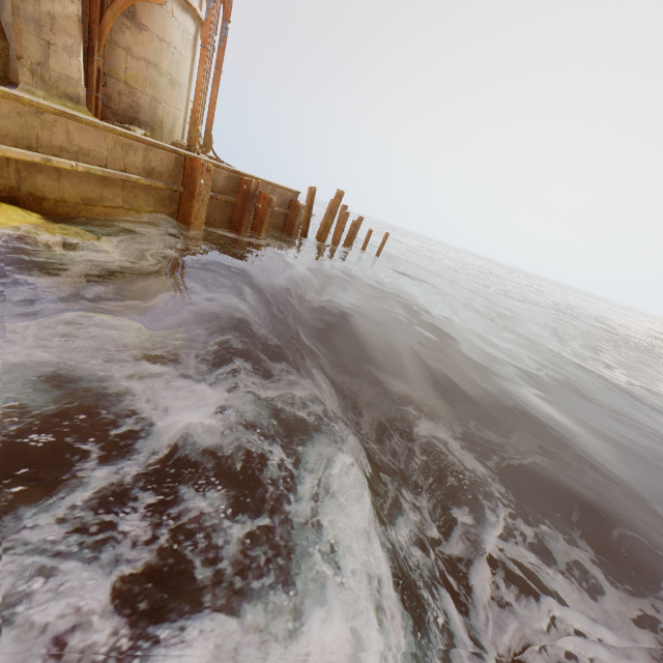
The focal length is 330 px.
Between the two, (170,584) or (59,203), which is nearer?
(170,584)

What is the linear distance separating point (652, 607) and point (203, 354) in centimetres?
516

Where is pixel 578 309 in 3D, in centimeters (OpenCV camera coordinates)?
(3116, -281, 4181)

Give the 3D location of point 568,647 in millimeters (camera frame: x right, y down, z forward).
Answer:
(1781, 2381, 2494)

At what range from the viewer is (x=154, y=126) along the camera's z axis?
27.9ft

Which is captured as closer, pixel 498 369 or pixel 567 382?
pixel 498 369

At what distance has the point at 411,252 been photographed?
4153cm

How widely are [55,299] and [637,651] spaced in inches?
290

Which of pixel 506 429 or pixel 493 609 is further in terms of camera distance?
pixel 506 429

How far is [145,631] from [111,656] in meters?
0.14

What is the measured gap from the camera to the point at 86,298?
5.05m

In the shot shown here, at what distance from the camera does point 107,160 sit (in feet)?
18.2

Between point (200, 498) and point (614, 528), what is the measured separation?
15.6ft

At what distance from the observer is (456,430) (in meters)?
4.91

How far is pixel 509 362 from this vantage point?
923 centimetres

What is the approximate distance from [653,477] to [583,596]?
405 centimetres

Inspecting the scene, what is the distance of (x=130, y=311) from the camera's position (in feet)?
16.8

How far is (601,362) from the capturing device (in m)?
13.6

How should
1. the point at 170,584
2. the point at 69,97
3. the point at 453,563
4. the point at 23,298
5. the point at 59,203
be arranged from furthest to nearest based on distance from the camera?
1. the point at 69,97
2. the point at 59,203
3. the point at 23,298
4. the point at 453,563
5. the point at 170,584

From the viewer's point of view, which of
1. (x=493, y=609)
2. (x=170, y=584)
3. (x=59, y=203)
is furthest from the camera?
(x=59, y=203)

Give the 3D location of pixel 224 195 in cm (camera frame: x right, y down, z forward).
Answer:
(-264, -336, 817)

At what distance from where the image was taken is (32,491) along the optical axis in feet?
6.31

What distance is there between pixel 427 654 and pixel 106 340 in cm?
345
